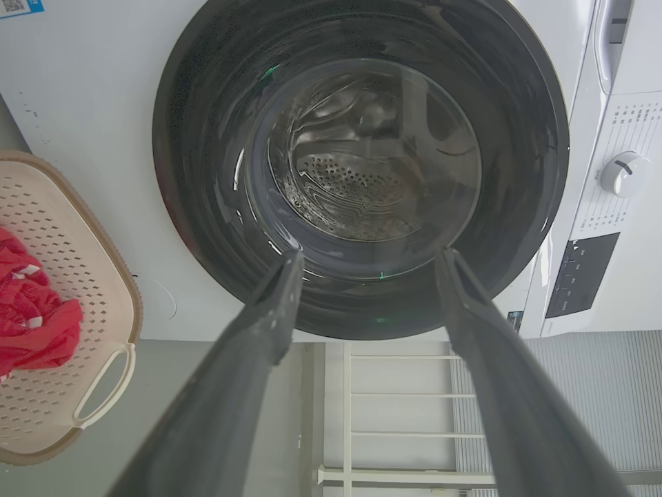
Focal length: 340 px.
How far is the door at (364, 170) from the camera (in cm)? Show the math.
Actual size ≈ 48.9 cm
Opposite edges: (156, 170), (566, 170)
Size in the image = 566 - 156 = 410 px
Distance = focal length × actual size / size in the image = 340 × 48.9 / 410 = 40.6 cm
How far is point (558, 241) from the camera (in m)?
0.49
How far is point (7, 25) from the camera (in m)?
0.36
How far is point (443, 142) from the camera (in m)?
0.44
